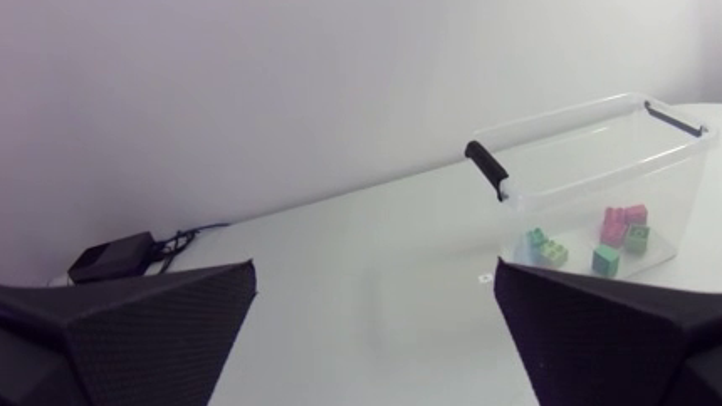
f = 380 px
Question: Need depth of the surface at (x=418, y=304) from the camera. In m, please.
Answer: 0.476 meters

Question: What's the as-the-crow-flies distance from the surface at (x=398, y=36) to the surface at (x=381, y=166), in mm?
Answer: 279 millimeters

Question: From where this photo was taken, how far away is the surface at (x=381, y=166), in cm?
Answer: 81.4 centimeters

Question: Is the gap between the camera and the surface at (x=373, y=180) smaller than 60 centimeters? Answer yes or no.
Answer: no

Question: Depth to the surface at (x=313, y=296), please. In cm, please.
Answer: 55.2 centimeters

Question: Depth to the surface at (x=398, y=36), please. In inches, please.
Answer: 27.0 inches

